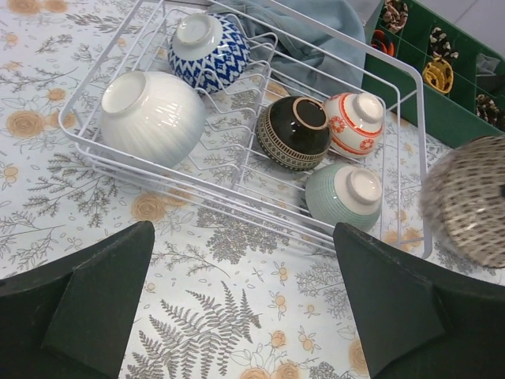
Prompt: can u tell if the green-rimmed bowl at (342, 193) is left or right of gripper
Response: Right.

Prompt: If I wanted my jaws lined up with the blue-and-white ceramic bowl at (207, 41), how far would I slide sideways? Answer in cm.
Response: 4.8 centimetres left.

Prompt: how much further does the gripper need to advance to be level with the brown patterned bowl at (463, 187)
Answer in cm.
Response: About 9.1 centimetres.

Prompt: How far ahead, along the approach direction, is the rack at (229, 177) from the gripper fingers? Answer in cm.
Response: About 21.0 centimetres.

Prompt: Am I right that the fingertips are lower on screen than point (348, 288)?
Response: No.

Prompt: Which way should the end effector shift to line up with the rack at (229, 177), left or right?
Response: Left.

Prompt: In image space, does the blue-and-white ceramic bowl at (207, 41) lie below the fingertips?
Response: No.

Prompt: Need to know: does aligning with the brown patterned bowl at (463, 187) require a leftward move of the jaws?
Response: No.

